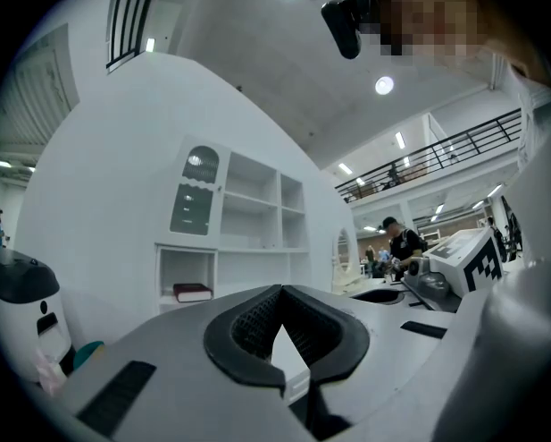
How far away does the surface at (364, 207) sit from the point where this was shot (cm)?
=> Approximately 383.2 centimetres.
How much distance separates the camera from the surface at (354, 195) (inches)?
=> 162.1 inches, roughly.
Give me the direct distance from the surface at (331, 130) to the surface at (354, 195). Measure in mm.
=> Straight line: 2672 millimetres.
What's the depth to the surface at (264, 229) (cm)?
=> It's about 105.0 centimetres away.
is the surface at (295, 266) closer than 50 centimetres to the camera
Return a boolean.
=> False
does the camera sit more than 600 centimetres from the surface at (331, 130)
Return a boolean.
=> False
